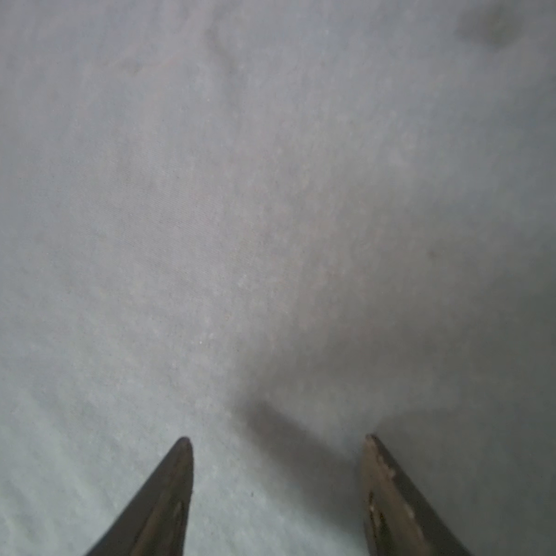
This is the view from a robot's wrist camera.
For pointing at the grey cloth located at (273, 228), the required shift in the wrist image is up.
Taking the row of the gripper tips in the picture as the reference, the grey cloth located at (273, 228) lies above it.
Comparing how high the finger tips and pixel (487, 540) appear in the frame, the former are higher.
